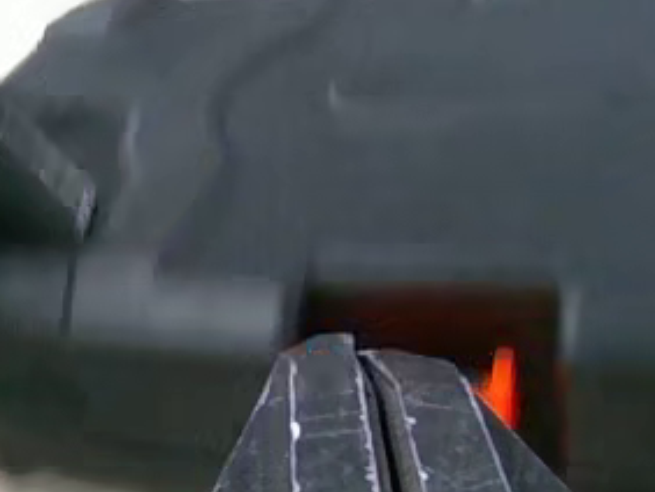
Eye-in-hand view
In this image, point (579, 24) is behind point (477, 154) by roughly 3 centimeters.
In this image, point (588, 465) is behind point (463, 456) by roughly 6 centimeters.
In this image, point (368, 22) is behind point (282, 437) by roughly 13 centimeters.
